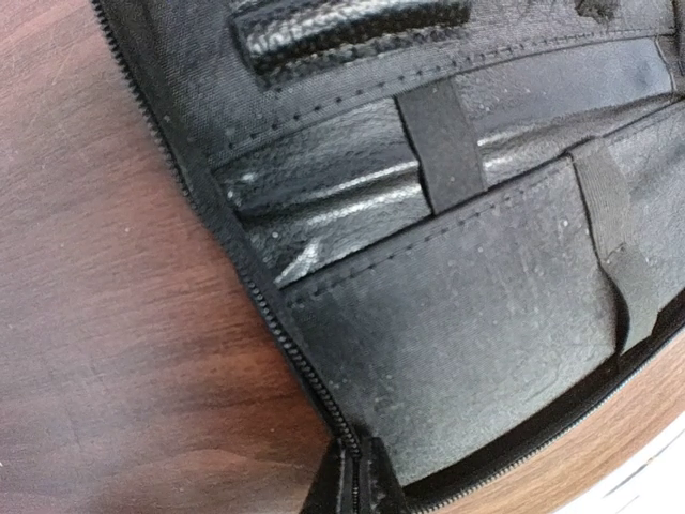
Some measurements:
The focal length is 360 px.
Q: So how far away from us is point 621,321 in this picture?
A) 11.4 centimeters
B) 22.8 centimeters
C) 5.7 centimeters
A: A
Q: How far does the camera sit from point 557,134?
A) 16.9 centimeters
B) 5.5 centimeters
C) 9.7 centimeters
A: C
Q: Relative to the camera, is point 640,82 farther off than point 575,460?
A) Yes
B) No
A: B
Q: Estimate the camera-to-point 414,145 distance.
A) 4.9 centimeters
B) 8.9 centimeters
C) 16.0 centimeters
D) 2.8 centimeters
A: B
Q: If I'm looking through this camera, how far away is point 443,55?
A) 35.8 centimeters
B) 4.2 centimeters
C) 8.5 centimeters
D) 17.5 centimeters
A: C
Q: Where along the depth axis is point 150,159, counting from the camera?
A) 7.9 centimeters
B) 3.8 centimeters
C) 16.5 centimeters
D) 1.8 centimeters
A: A
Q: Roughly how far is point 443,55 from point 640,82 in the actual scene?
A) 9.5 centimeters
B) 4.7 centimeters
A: A
